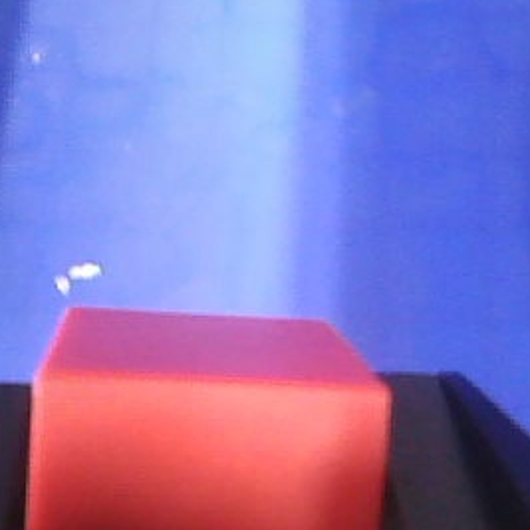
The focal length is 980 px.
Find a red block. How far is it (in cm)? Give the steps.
Position in the image: (207, 451)
Edge pixels: (28, 496), (379, 515)
Apparent size = √((379 - 28)² + (515 - 496)²) = 352 px
True size ≈ 3.2 cm
Depth = focal length × true size / apparent size = 980 × 3.2 / 352 = 8.9 cm
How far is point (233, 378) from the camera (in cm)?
9.0
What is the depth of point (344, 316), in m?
0.33
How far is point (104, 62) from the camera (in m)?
0.40
